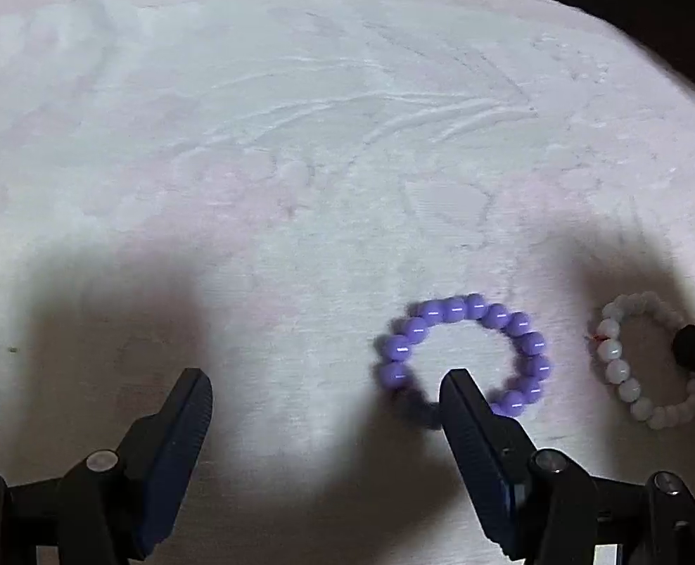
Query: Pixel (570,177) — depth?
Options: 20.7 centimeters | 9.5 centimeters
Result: 20.7 centimeters
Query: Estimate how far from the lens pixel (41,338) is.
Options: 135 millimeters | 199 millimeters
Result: 135 millimeters
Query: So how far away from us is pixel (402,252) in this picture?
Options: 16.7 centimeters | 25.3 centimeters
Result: 16.7 centimeters
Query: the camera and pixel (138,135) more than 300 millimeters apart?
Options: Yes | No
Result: No
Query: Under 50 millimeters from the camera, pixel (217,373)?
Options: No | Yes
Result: No
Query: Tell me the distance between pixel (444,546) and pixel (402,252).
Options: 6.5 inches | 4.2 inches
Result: 4.2 inches
